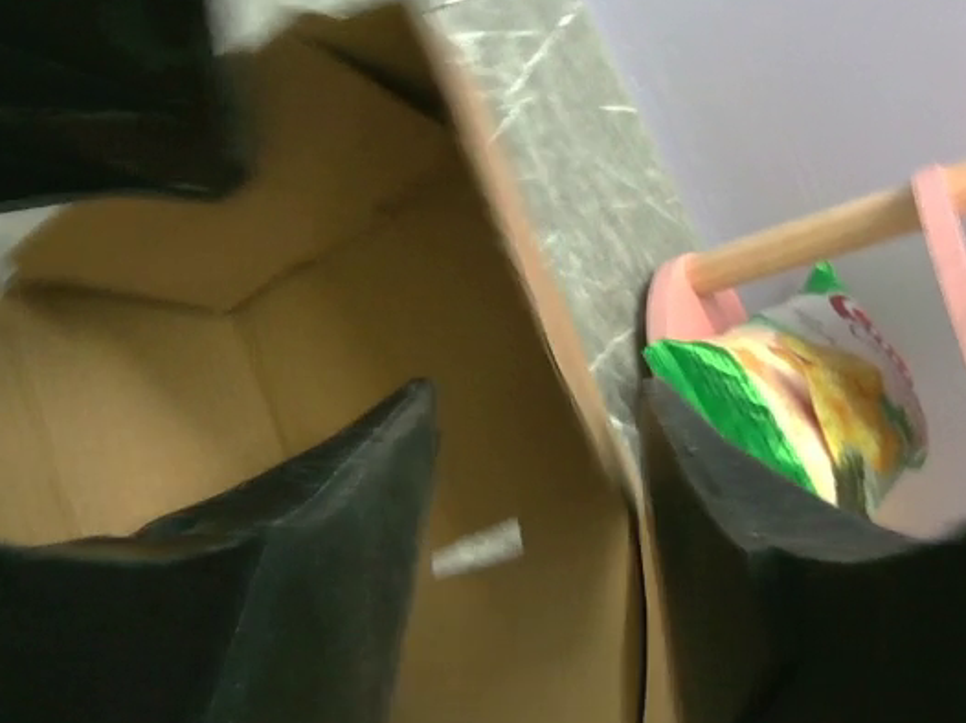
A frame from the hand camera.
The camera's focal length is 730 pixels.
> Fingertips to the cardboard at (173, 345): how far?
around 0.119 m
